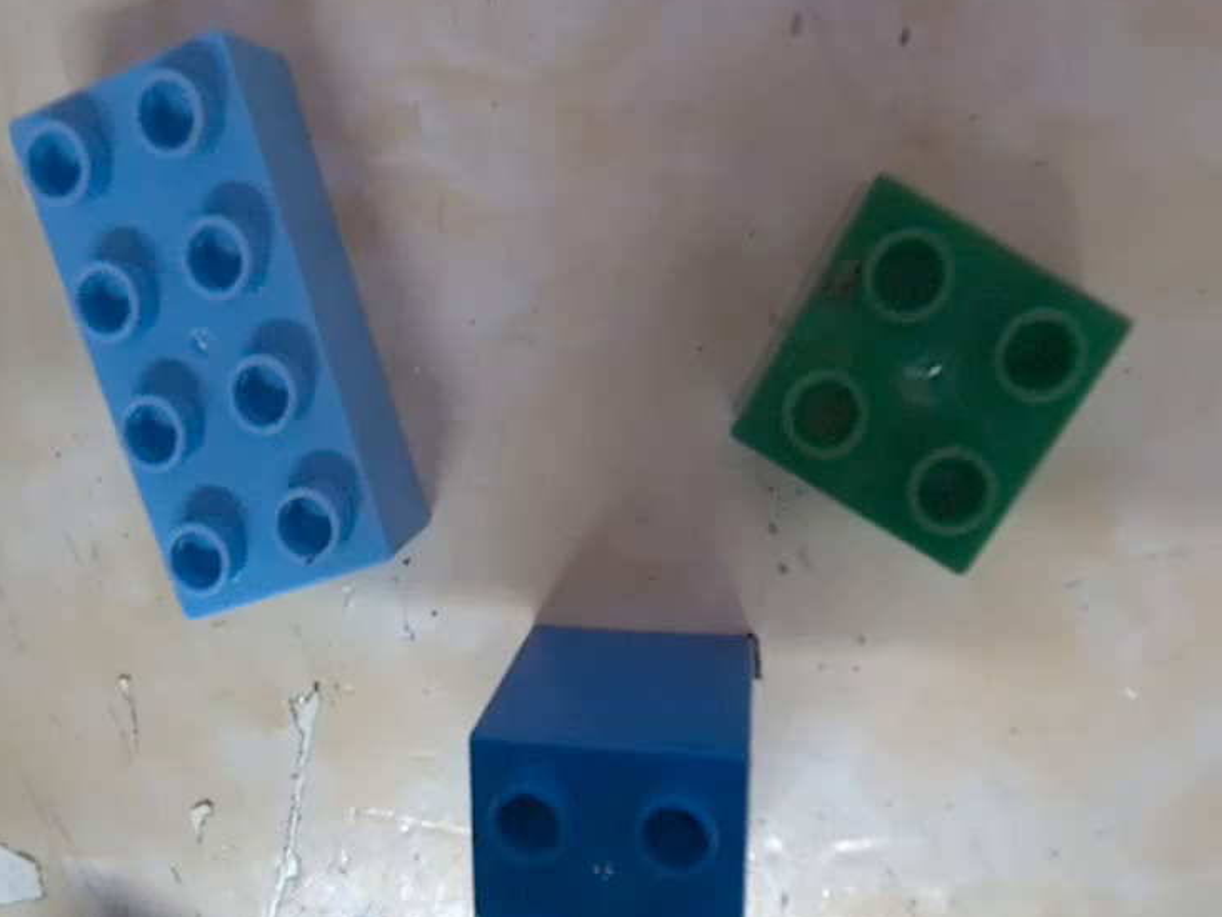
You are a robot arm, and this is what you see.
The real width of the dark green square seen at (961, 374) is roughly 3.2 cm.
